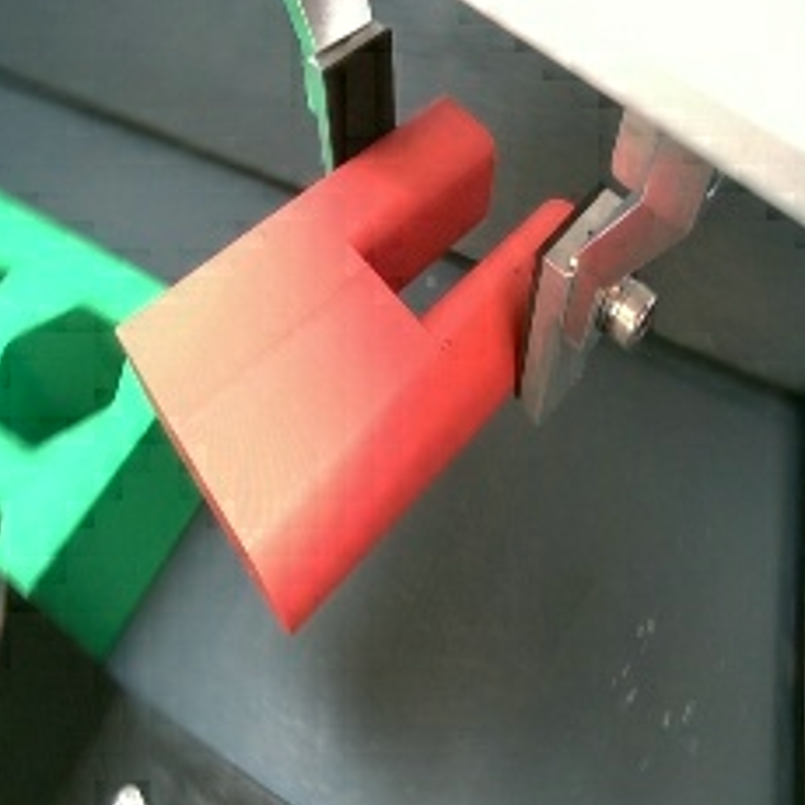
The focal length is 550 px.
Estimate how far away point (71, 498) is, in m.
0.176
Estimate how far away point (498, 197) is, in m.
0.284
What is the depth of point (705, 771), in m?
0.184
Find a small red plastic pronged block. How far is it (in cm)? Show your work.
Position in the image: (306, 400)
Opposite edges: (201, 483), (567, 208)
Span in the image = √((567 − 201)² + (483 − 208)²) = 458 px
Real span ≈ 10.0 cm
Distance from the camera = focal length × real span / span in the image = 550 × 10.0 / 458 = 12.0 cm
